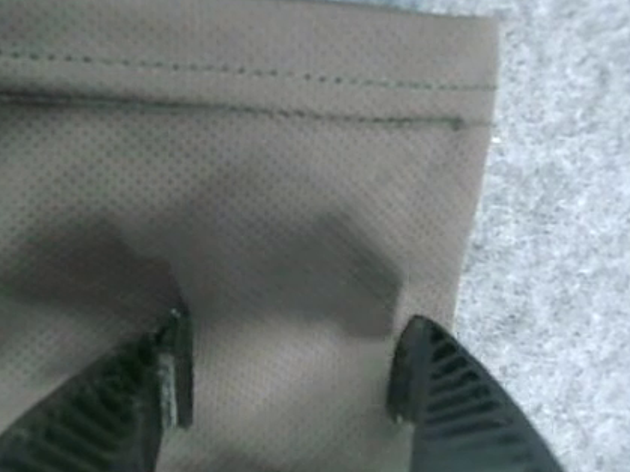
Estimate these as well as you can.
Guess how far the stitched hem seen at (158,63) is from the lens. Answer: approximately 4.3 in
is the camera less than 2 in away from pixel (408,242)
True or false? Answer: false
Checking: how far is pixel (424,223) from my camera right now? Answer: approximately 5.0 in
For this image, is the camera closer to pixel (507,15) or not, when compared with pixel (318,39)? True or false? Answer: false
